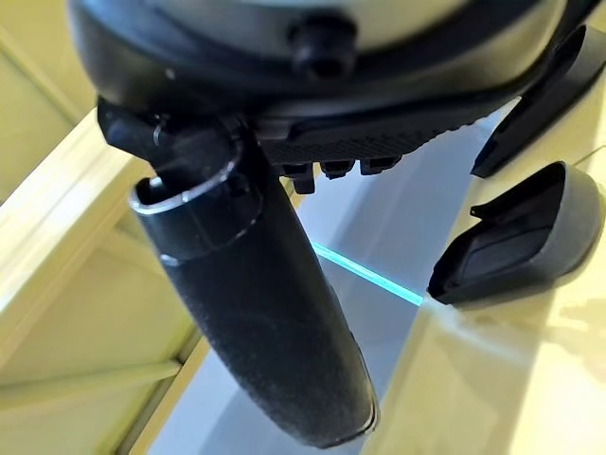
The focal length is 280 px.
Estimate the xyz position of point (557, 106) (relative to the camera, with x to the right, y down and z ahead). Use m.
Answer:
(0.388, -0.194, 0.433)

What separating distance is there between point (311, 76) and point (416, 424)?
1.650 ft

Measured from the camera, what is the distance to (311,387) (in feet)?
0.264

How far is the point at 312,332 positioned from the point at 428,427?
0.422 metres

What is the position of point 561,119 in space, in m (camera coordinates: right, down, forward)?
(0.409, -0.181, 0.450)

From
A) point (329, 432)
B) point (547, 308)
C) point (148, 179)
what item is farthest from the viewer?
point (547, 308)

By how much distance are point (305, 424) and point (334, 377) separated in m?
0.019

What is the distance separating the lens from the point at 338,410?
0.088 m

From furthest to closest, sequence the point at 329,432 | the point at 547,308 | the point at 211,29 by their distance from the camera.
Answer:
1. the point at 547,308
2. the point at 329,432
3. the point at 211,29

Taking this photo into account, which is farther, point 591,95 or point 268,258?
point 591,95

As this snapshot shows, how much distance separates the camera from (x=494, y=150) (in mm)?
581

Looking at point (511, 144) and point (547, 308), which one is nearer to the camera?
point (547, 308)

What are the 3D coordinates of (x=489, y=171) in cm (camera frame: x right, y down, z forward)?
(40.4, -13.7, 62.0)

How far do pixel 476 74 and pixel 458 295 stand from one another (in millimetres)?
432

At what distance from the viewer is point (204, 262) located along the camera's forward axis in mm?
61

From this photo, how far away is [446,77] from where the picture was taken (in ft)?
0.175

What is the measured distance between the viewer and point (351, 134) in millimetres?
67

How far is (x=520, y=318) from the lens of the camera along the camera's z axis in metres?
0.316

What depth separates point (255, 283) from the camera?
0.212 feet

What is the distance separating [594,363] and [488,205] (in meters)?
0.261

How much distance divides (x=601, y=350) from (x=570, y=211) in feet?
0.414

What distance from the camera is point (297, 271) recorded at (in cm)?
6.8
